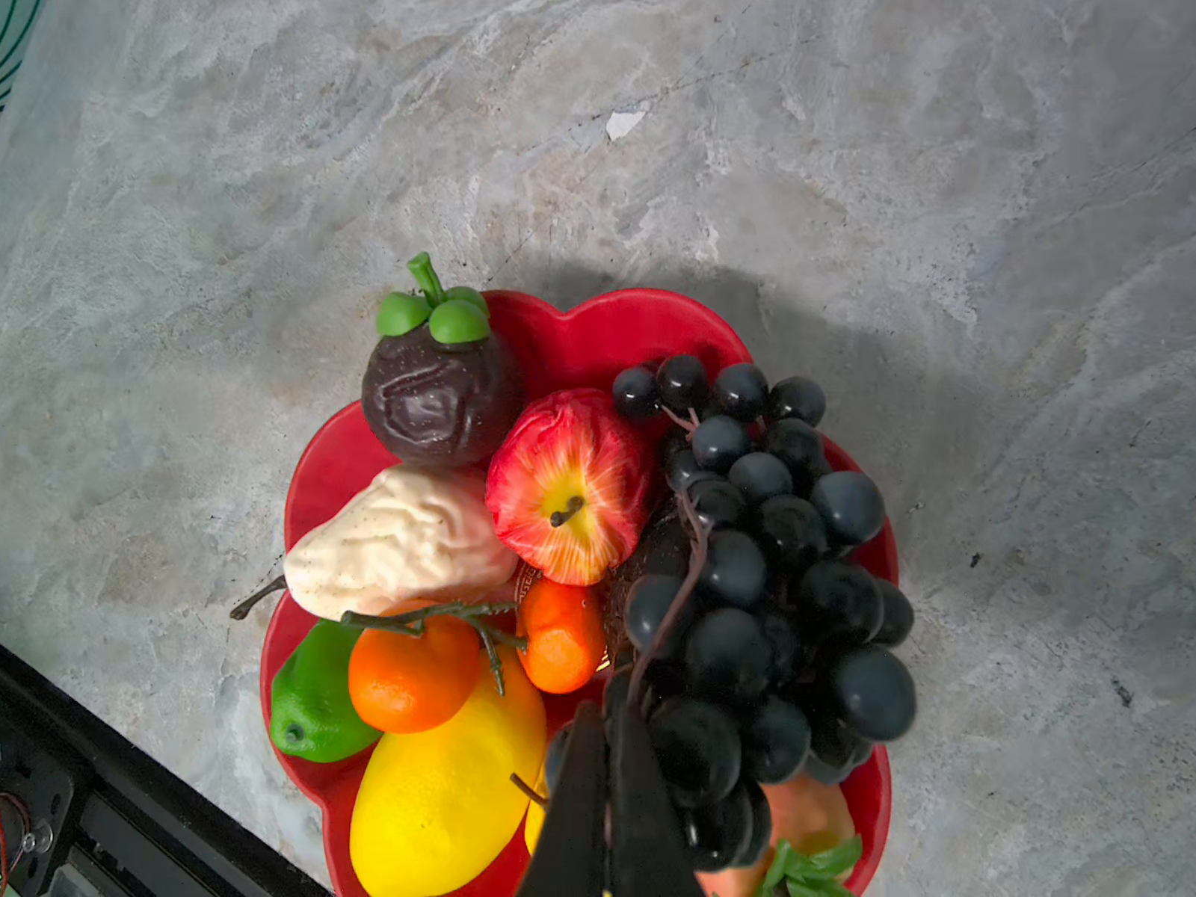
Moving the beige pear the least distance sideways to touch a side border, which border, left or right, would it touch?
left
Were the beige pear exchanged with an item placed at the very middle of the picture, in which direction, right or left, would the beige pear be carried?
right
